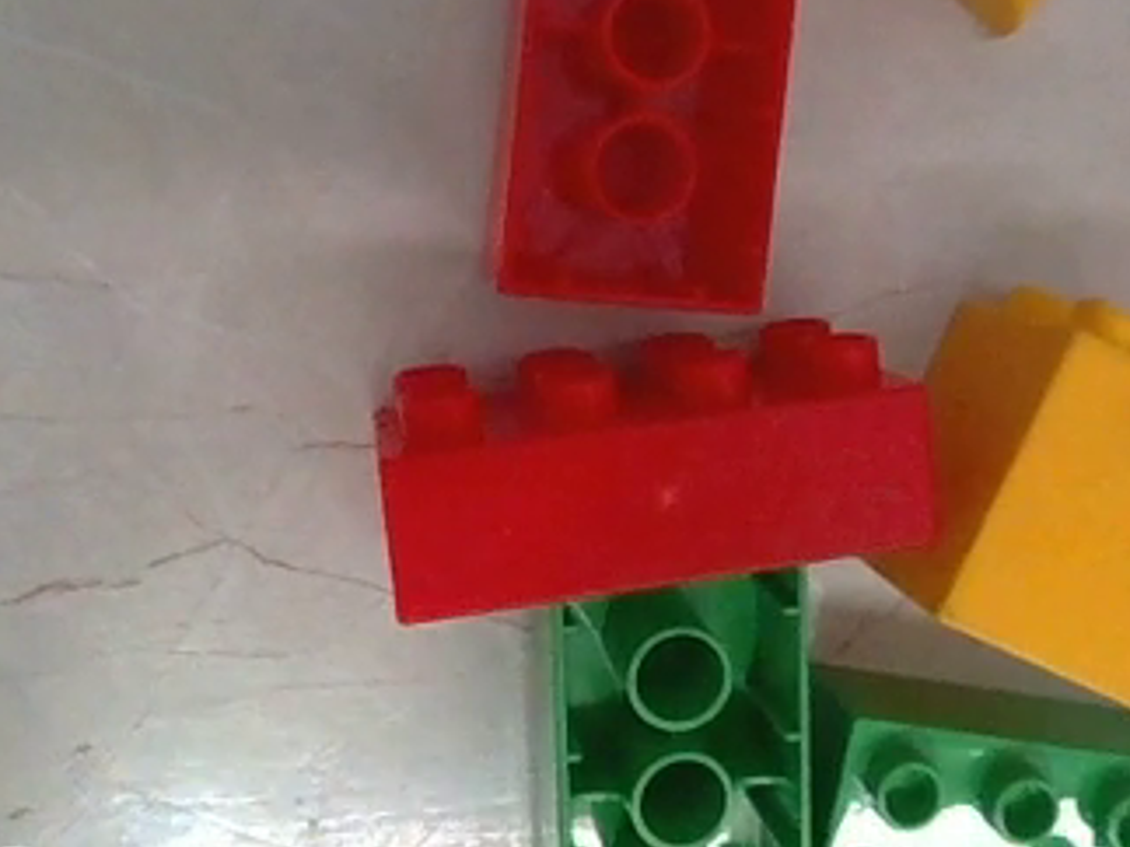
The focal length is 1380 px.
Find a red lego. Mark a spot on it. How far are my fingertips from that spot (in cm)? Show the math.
Where the fingertips would meet: pixel (541, 797), depth: about 9.3 cm
Red lego: pixel (655, 474), depth: about 15.5 cm
Forward = object depth - fingertip depth = 15.5 - 9.3 = 6.2 cm
Right of the fingertips: about 1.3 cm
Down from the fingertips: about -1.3 cm
Distance = sqrt(forward^2 + right^2 + down^2) = sqrt(6.2^2 + 1.3^2 + (-1.3)^2) = 6.5 cm
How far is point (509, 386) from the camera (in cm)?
18.1
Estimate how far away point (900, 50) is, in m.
0.186
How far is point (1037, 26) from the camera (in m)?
0.189
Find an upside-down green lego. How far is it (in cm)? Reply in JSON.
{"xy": [683, 817], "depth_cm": 17.2}
